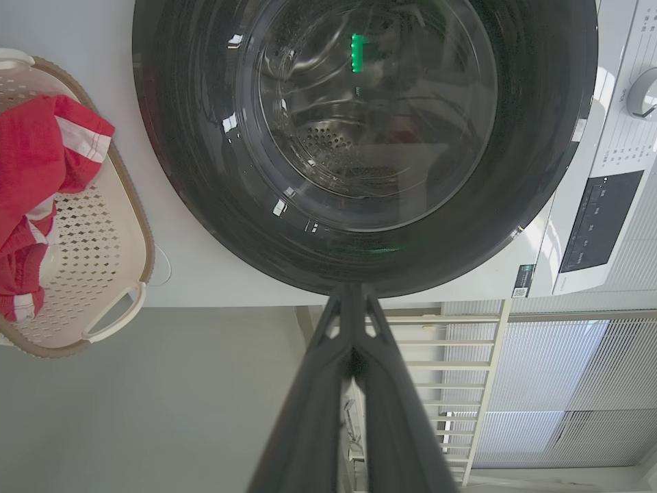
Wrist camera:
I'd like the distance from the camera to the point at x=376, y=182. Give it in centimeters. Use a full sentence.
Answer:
Relative to the camera, the point at x=376, y=182 sits at a depth of 45.3 centimeters.
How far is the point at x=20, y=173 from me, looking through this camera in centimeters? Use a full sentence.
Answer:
The camera sees the point at x=20, y=173 at a depth of 36.0 centimeters.
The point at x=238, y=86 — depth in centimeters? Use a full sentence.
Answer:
The image puts the point at x=238, y=86 at a depth of 41.4 centimeters.
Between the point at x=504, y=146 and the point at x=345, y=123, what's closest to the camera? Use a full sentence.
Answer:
In this photo, of the point at x=504, y=146 and the point at x=345, y=123, the one closer to the camera is the point at x=504, y=146.
